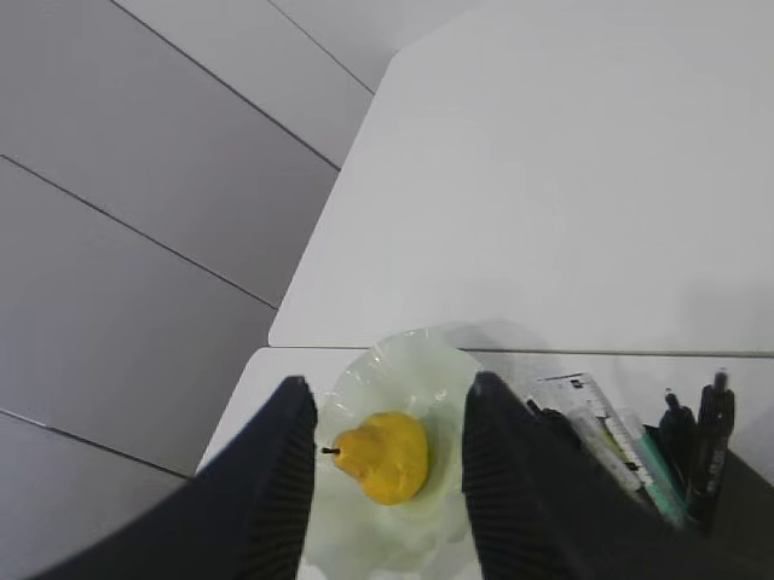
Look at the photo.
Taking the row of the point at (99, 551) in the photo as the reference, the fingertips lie above it.
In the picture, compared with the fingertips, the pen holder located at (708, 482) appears lower.
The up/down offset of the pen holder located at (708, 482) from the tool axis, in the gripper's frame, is 0.111 m down.
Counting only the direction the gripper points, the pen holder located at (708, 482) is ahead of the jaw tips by 0.086 m.
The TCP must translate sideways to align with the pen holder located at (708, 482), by 0.136 m to the right.
